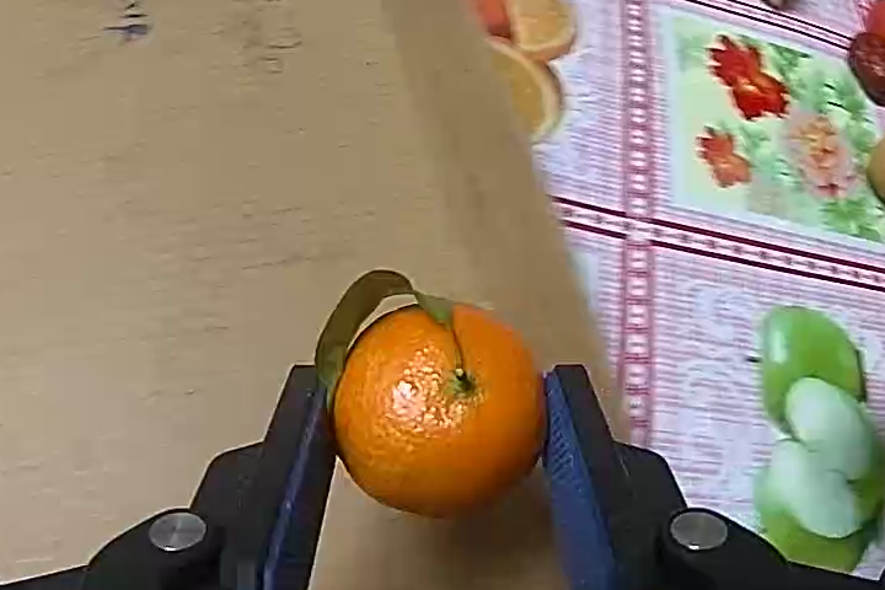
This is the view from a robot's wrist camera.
the mandarin width - 3.7 cm
more distant of the mandarin / the shallow cardboard box - the shallow cardboard box
